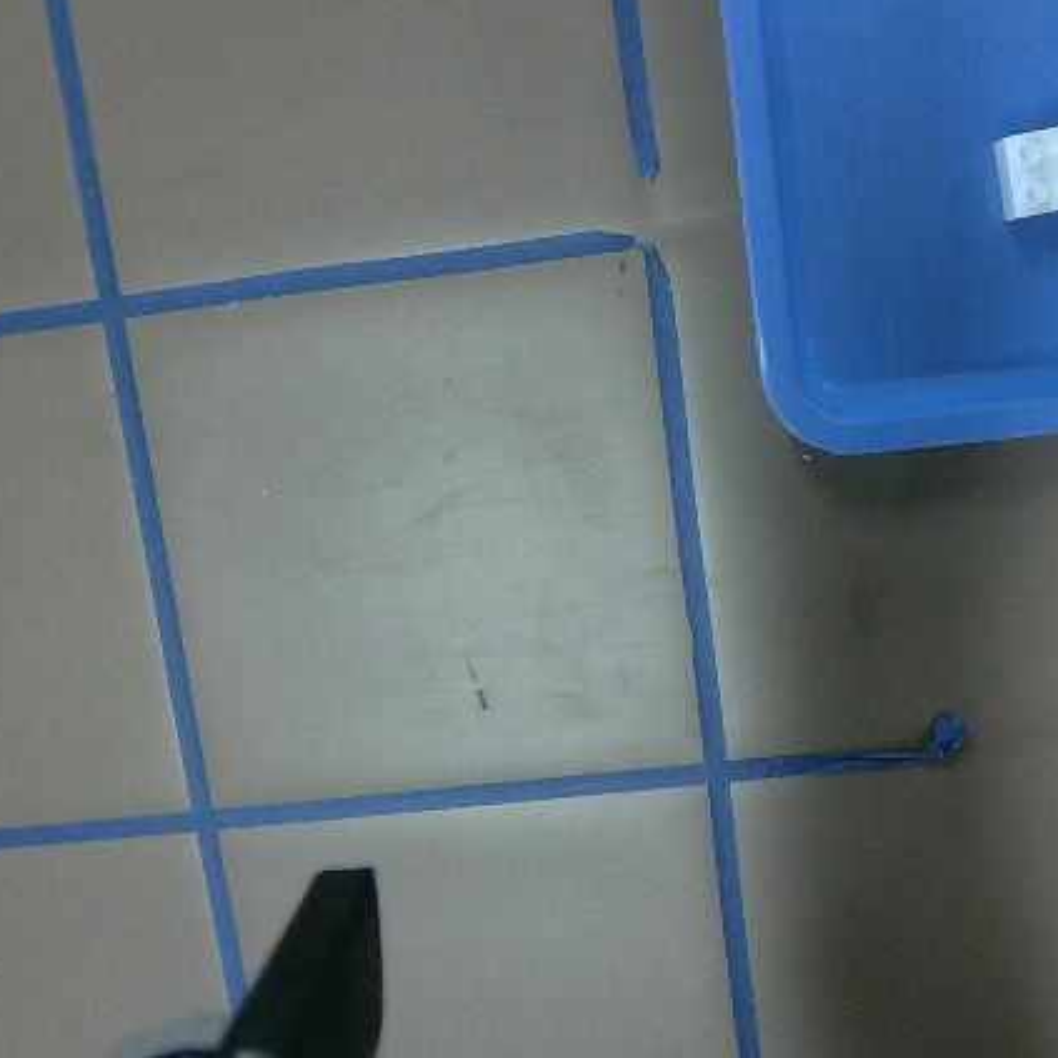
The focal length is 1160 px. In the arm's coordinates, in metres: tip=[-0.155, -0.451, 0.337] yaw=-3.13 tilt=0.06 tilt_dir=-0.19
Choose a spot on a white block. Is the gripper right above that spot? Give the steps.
White block: at (1046, 168)
Spot straight below the gripper: (732, 513)
Gap right in the picture ≈ 0.127 m
Gap up in the picture ≈ 0.139 m
Picture right, in the arm's axes = (cos(yaw), sin(yaw)) = (cos(-3.13), sin(-3.13)) = (-1.000, -0.012)
Picture up, in the arm's axes = (-sin(yaw), cos(yaw)) = (0.012, -1.000)
Move = gap right × picture right + gap up × picture up = 0.127 × (-1.000, -0.012) + 0.139 × (0.012, -1.000) = (-0.125, -0.141) m
Target = tip + move = (-0.155, -0.451) + (-0.125, -0.141) = (-0.280, -0.592) m
Length of the move = √((-0.125)² + (-0.141)²) = 0.188 m
Lined up (within 0.02 m)? 0.188 ≥ 0.02, so no
